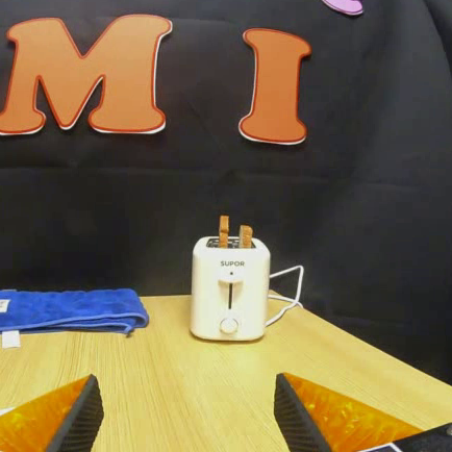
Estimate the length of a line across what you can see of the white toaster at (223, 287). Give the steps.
Physical span ≈ 12.6 cm
Edge pixels: (192, 287), (268, 289)
Apparent span = sqrt((268 - 192)^2 + (289 - 287)^2) = 76 px
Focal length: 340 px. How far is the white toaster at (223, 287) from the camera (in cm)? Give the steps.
Distance = focal length * physical span / apparent span = 340 * 12.6 / 76 = 56.4 cm
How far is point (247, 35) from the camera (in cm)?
65.2
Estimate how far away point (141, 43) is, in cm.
62.4
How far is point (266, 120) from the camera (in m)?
0.721
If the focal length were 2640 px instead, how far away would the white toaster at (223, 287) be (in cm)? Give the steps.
Distance = focal length * physical span / apparent span = 2640 * 12.6 / 76 = 437.7 cm
